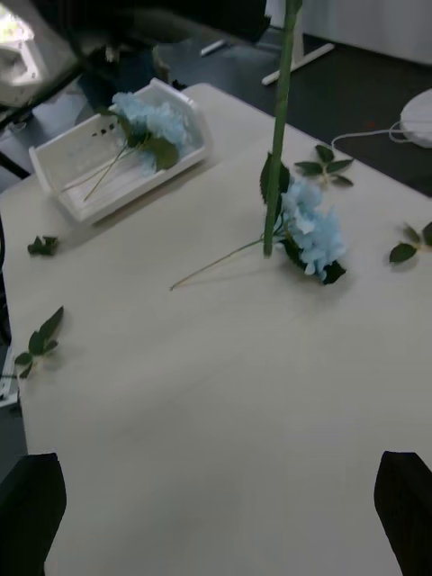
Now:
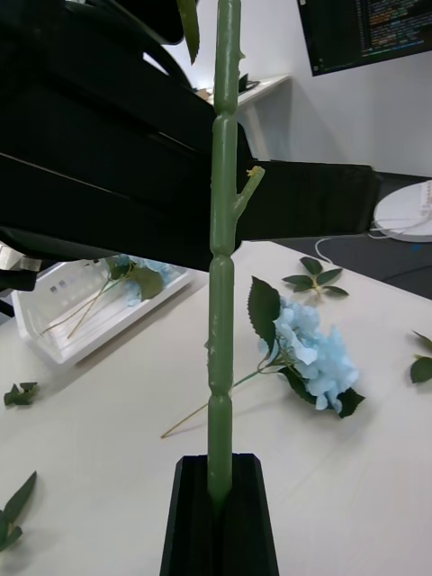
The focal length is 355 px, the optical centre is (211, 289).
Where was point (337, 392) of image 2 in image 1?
[324, 263]
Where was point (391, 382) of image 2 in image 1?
[372, 261]
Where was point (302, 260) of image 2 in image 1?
[317, 147]
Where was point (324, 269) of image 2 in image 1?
[336, 159]
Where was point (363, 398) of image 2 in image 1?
[345, 271]
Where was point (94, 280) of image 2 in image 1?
[108, 147]
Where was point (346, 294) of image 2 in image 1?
[352, 185]
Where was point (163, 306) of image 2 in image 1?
[176, 179]
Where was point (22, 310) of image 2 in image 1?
[41, 167]
